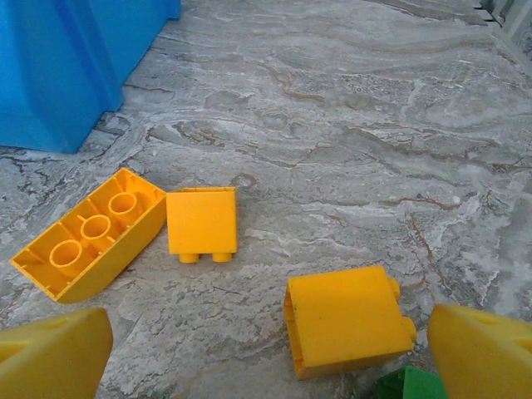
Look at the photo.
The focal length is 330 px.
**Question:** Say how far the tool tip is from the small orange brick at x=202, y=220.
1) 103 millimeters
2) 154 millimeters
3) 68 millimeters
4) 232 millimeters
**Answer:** 3) 68 millimeters

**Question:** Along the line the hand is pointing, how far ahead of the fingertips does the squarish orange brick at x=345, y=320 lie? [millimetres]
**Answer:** 16 millimeters

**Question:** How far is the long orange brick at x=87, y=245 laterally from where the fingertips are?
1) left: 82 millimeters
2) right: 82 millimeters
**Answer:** 1) left: 82 millimeters

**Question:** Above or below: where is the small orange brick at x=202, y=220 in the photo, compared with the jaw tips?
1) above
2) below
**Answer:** 1) above

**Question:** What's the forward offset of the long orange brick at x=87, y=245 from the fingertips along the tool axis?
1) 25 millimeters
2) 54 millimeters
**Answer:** 2) 54 millimeters

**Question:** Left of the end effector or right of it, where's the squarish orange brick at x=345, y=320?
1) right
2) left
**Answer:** 1) right

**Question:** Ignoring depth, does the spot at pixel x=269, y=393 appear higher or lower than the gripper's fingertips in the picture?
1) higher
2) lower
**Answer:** 2) lower

